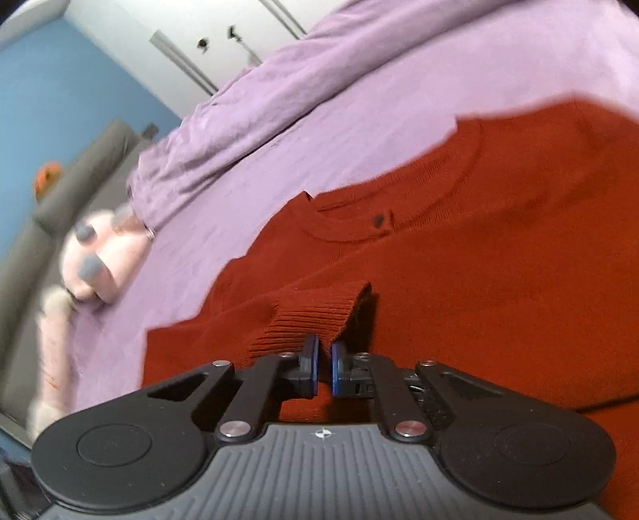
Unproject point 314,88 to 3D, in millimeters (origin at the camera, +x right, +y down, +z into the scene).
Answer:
(-16, -348, 490)

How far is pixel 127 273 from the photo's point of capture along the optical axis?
75.9cm

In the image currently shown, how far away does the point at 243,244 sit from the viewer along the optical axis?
375 mm

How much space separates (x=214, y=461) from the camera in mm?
45

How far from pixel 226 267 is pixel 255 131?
39.7 centimetres

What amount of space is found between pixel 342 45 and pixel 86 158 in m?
1.555

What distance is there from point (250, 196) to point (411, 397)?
442 mm

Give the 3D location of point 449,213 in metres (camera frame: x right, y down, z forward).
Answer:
(0.084, -0.038, 0.182)

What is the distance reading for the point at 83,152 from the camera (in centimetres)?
119.4

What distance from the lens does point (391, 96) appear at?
35.4 cm

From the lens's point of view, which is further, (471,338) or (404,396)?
(471,338)

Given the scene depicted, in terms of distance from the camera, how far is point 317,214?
10.68 inches

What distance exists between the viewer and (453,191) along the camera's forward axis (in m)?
0.188

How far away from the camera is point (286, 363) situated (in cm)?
9.9

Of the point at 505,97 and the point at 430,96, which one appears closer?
the point at 505,97

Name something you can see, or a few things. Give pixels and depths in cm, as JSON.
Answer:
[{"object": "pink soft toy", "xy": [100, 260], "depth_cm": 70.0}, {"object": "rust-red knitted sweater", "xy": [499, 280], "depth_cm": 13.5}]

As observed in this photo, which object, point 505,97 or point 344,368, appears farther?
point 505,97

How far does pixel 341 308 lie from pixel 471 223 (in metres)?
0.096
